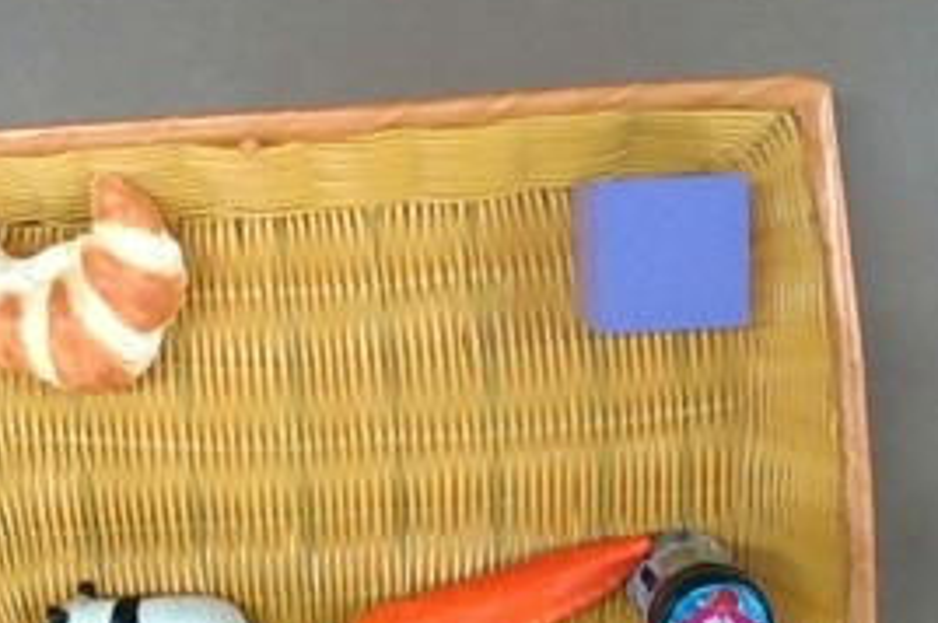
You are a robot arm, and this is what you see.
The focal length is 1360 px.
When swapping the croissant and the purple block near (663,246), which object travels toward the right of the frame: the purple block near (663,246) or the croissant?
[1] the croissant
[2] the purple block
[1] the croissant
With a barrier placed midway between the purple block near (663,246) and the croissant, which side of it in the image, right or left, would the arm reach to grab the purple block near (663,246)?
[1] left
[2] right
[2] right
